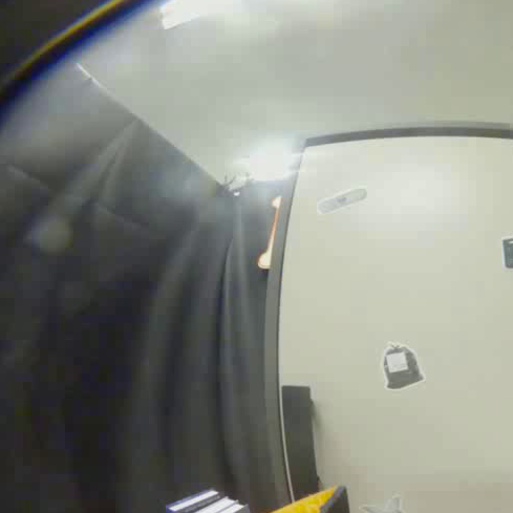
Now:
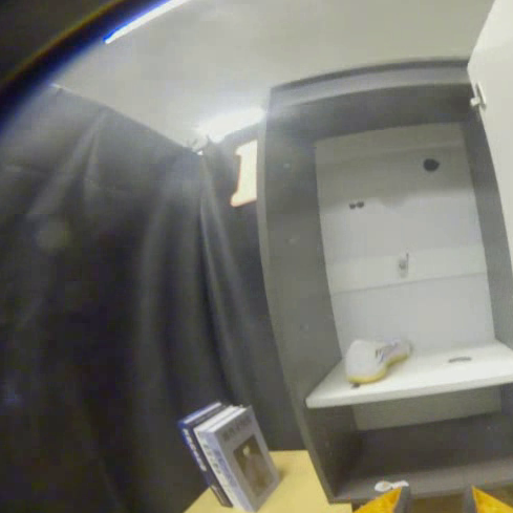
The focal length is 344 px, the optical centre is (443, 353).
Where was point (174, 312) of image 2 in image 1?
[181, 374]
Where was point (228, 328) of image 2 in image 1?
[241, 406]
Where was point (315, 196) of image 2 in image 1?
hidden
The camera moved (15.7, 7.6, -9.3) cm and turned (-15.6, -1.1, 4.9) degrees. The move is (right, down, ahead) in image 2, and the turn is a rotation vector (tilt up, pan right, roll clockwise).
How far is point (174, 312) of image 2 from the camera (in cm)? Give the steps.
In image 1: (181, 374)
Lens distortion: too large to triangulate
Depth by eye ≈ 88.3 cm
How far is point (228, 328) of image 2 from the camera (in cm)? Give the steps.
In image 1: (241, 406)
Lens distortion: too large to triangulate
Depth by eye ≈ 95.6 cm
